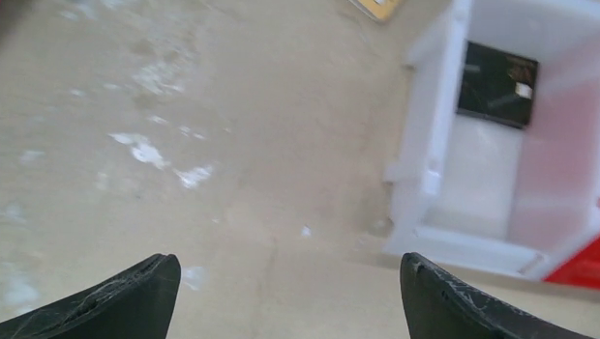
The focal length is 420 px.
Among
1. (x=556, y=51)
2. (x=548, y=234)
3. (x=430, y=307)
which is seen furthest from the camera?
(x=556, y=51)

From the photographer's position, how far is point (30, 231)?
0.273 meters

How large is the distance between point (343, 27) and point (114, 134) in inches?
7.10

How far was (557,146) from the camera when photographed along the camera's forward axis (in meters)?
0.287

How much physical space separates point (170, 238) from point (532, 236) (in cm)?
25.5

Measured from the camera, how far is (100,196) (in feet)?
0.920

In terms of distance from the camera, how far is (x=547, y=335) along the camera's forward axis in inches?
2.90

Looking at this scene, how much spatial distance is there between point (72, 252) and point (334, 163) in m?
0.189

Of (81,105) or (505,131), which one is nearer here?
(81,105)

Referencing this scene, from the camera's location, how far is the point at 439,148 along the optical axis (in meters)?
0.235

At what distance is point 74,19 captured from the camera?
0.947 feet

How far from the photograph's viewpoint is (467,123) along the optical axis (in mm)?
322

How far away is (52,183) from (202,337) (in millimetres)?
144

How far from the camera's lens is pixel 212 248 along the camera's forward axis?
288mm

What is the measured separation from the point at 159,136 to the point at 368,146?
14.9 cm

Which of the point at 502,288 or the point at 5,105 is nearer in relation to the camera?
the point at 5,105

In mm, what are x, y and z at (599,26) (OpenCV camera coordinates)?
(192, -91, 265)

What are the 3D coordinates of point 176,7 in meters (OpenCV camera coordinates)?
(-0.087, -0.114, 0.299)

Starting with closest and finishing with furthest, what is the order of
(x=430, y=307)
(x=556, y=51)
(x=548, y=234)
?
(x=430, y=307) → (x=548, y=234) → (x=556, y=51)

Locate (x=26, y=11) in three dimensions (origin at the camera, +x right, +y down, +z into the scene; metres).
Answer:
(-0.182, -0.105, 0.285)

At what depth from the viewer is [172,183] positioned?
288 millimetres

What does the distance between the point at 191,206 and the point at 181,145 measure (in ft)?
0.140

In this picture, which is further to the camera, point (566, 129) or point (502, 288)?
point (502, 288)
